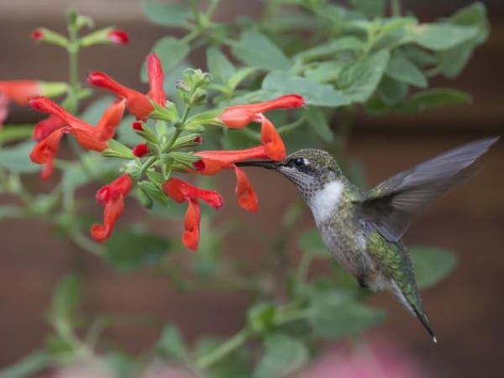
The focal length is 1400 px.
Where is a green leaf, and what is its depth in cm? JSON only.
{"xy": [303, 89], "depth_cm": 45.7}
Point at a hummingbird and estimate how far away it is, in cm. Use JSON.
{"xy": [375, 212], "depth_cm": 48.6}
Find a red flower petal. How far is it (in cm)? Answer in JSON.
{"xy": [258, 108], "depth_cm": 43.2}
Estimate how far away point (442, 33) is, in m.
0.508
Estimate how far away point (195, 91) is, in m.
0.418
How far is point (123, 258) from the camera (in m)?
0.591
